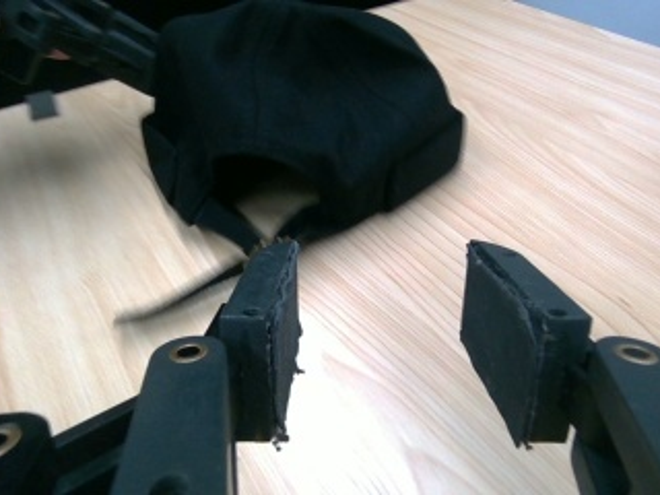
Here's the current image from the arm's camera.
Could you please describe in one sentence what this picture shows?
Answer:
A black cap with a strap at its back opening is on or just above a light wood-grain surface, with dark gripper fingers in the foreground and another dark mechanical part at the upper left.
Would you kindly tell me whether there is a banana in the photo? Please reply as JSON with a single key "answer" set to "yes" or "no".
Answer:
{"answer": "no"}
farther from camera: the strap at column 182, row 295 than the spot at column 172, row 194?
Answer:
nope
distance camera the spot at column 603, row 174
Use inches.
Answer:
~11.3in
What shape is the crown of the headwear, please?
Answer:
Rounded, like a dome
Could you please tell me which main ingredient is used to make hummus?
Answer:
Chickpeas
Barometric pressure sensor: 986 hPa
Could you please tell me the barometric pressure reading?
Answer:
986 hPa
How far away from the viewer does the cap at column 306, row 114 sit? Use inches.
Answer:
~9.1in
